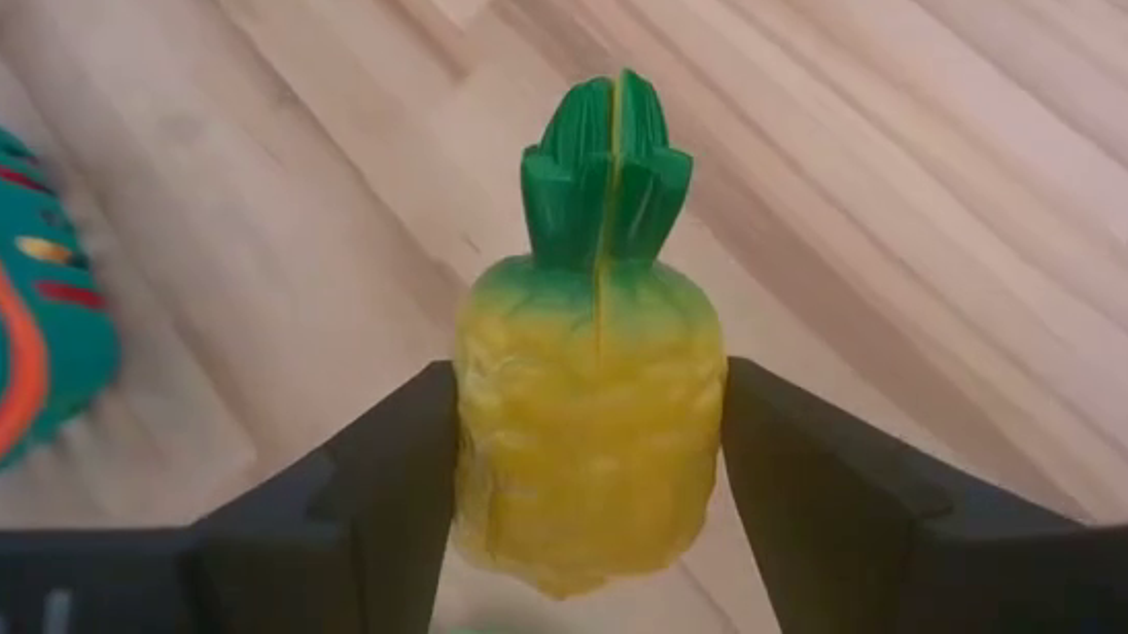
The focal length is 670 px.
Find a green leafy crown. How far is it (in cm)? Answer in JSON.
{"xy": [606, 202], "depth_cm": 9.7}
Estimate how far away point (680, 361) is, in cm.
9.5
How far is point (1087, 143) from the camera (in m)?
0.288
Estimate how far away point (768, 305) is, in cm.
30.7
